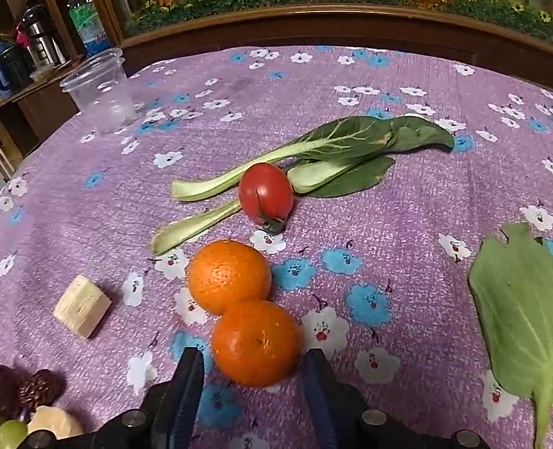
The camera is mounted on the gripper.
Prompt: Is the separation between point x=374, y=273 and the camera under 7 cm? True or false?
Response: False

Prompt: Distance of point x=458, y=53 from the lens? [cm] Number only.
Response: 81.2

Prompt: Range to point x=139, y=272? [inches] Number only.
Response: 6.8

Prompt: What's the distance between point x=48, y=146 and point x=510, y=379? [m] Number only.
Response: 0.474

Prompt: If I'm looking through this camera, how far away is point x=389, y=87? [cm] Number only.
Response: 30.6

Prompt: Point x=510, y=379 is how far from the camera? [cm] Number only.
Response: 9.9

